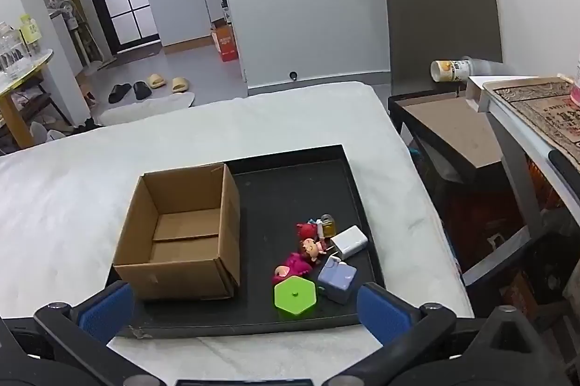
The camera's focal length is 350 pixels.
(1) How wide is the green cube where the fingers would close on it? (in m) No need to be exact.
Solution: 0.05 m
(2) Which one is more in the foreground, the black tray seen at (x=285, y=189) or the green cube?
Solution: the green cube
